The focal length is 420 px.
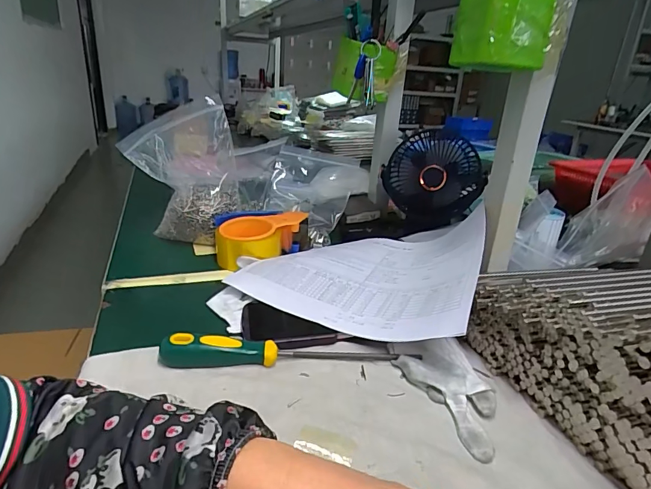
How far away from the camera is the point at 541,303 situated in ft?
1.16

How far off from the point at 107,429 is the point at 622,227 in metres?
0.67

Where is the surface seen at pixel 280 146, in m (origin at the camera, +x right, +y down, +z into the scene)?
(-0.082, -0.178, 0.760)

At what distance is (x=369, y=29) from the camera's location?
590mm

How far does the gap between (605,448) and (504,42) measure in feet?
1.13

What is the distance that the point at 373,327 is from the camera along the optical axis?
1.426ft

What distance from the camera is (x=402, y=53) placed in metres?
0.65

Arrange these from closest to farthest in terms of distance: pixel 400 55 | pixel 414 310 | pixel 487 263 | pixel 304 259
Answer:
pixel 414 310, pixel 487 263, pixel 304 259, pixel 400 55

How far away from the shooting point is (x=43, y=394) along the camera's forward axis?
252 millimetres

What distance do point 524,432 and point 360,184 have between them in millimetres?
507

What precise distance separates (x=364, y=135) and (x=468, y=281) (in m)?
1.10

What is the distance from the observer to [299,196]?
749 mm

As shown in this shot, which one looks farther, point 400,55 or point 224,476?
point 400,55

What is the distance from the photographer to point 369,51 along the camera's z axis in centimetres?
61.3

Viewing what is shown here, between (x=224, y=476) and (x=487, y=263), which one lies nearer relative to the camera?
(x=224, y=476)

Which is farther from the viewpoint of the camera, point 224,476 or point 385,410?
point 385,410

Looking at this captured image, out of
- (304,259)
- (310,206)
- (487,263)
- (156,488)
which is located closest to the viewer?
(156,488)

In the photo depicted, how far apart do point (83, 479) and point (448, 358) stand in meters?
0.33

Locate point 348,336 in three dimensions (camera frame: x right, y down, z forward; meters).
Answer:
(0.024, 0.096, 0.436)

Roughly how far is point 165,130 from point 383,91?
0.34 metres

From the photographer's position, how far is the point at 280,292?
0.49 meters

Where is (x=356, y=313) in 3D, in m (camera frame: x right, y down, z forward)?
(0.034, 0.076, 0.461)

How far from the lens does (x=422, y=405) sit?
0.37 metres
